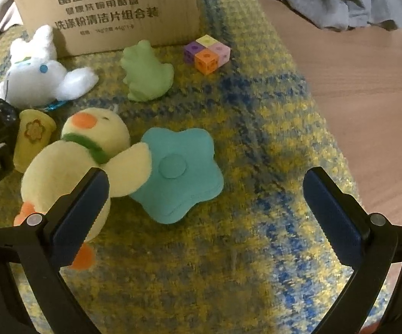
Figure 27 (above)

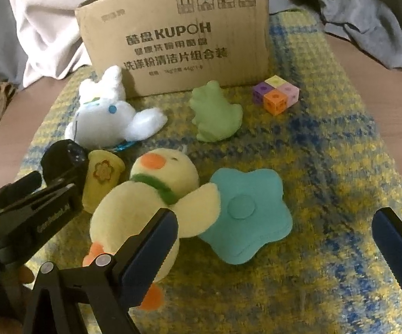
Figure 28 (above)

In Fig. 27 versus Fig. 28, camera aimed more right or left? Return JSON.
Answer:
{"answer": "right"}
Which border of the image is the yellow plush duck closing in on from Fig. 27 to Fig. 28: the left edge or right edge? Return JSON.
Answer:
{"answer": "right edge"}
